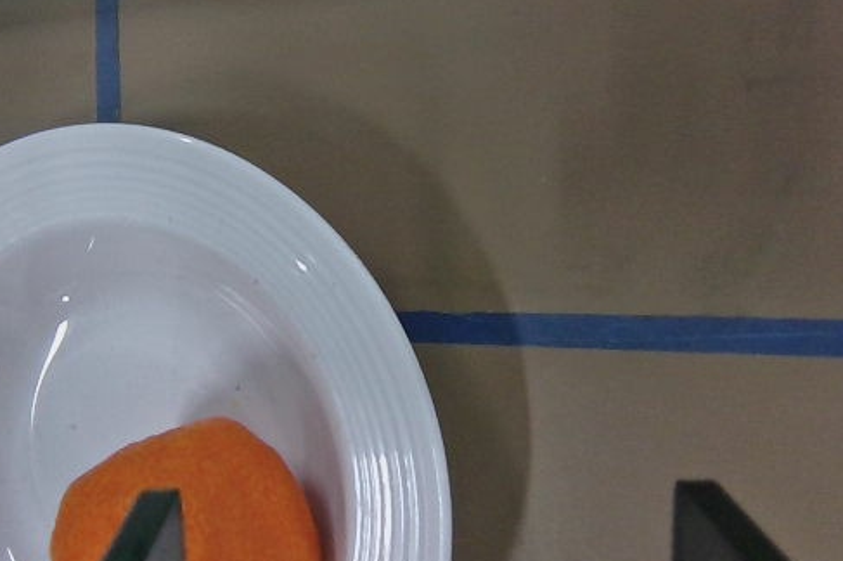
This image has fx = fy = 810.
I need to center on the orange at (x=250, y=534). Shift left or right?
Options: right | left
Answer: left
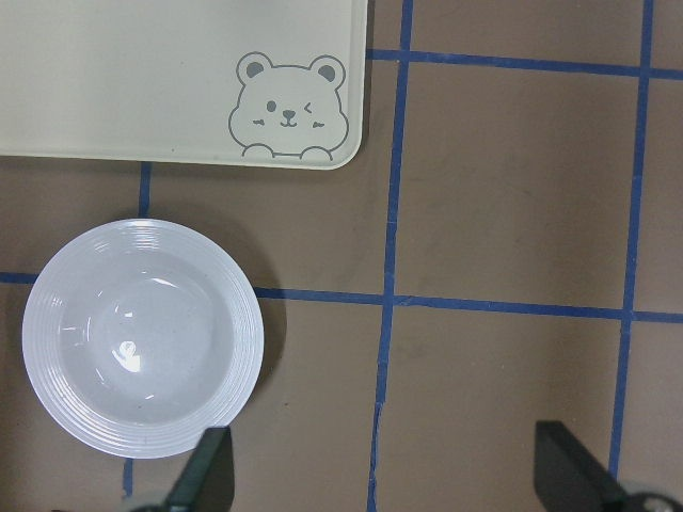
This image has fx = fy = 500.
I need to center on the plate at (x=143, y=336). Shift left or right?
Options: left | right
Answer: left
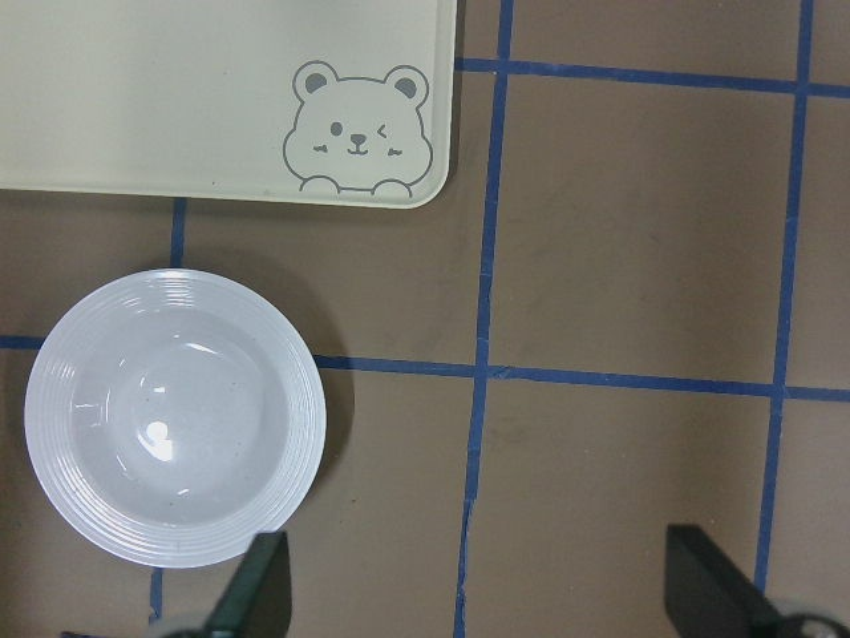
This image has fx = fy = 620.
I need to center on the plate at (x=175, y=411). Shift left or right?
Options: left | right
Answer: left
